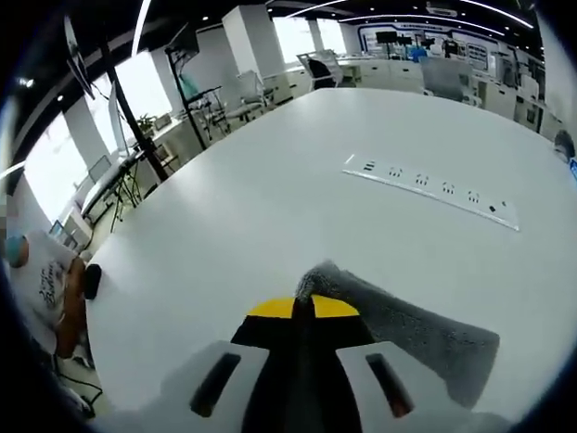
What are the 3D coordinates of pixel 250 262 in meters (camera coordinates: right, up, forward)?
(-0.043, -0.053, 0.218)

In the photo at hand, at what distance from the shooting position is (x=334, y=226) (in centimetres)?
22.2

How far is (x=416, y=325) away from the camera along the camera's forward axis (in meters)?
0.117

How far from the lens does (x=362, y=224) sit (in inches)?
8.35

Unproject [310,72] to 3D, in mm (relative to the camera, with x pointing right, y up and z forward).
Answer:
(224, 1603, 1758)

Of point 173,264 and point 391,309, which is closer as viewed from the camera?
point 391,309

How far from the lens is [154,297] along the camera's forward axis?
0.214m

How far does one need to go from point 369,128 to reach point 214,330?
45.3cm

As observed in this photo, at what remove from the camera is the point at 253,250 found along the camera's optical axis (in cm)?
22.9

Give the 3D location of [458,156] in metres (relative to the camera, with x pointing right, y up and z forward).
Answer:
(0.303, 0.105, 0.240)

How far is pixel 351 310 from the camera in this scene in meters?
0.092

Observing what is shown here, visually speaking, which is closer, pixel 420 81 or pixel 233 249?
pixel 233 249

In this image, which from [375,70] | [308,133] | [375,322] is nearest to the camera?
[375,322]

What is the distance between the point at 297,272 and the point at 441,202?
0.651 ft

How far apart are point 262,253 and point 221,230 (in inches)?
3.33

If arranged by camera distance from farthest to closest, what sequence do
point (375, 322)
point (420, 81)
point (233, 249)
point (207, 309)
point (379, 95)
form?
point (420, 81), point (379, 95), point (233, 249), point (207, 309), point (375, 322)

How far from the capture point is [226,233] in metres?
0.263

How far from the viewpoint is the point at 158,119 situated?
2085mm

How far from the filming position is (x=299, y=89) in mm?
3097

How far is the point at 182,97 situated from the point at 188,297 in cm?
174.6

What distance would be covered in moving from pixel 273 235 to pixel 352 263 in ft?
0.331

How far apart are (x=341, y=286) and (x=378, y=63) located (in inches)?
102.55
